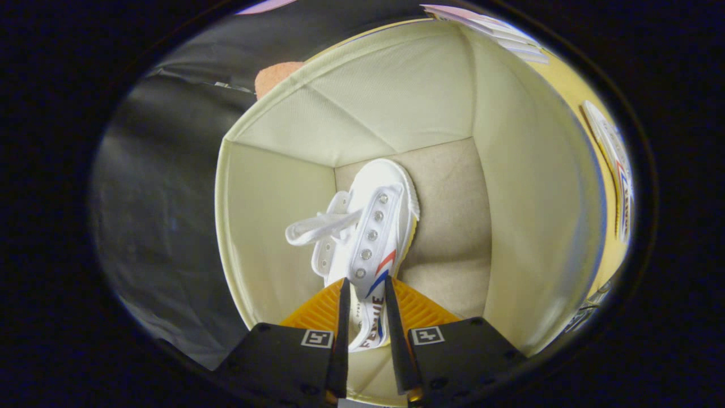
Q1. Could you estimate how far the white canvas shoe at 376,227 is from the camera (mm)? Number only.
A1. 145

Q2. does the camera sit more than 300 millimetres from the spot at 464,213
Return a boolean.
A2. false

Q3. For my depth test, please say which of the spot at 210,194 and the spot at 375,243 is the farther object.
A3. spot at 210,194

